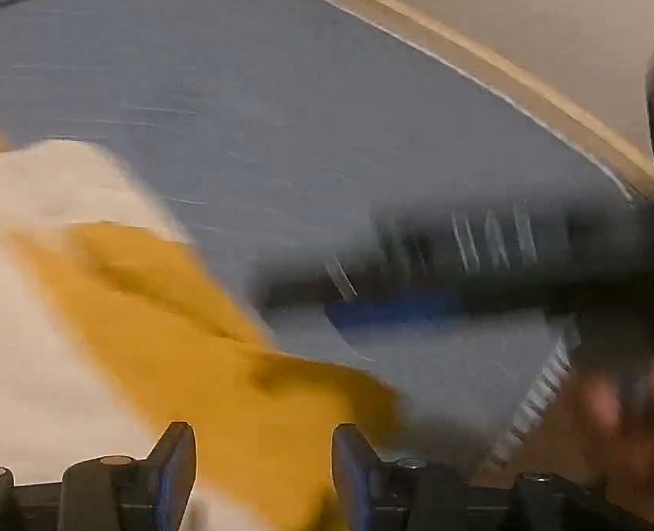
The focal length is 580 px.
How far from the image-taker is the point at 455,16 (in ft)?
3.936

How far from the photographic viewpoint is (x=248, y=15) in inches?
32.63

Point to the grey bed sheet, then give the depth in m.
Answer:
(251, 105), 0.601 m

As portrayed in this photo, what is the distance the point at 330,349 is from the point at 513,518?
28.7cm

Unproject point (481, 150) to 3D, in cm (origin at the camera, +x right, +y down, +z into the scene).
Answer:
(19.4, -14.4, 68.7)

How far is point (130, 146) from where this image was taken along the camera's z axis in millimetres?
483

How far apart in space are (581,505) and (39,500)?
0.308 ft

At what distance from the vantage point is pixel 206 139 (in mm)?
524

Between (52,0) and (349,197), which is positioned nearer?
(349,197)

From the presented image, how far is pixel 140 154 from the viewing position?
0.481 m

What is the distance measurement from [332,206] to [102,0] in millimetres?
554

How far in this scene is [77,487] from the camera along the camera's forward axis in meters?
0.086

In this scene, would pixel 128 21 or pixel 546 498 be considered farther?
pixel 128 21

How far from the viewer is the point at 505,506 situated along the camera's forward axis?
0.091 meters

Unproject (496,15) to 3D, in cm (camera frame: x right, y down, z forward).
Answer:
(38.1, -54.9, 113.5)

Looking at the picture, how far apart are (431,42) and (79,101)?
599mm

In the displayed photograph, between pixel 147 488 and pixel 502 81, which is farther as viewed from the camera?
pixel 502 81

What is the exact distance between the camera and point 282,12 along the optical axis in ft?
2.892
